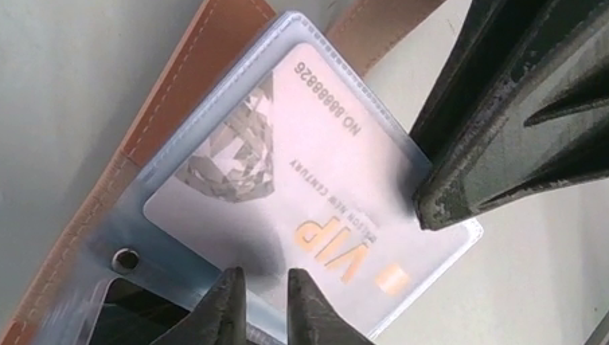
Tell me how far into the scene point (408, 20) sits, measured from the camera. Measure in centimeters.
19.1 centimeters.
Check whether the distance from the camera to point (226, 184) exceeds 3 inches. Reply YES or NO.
YES.
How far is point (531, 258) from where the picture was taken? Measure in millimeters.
300 millimeters.
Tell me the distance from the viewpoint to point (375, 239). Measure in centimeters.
15.8 centimeters.
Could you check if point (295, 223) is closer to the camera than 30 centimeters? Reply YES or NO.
YES.
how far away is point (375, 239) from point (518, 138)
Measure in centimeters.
4.4 centimeters.
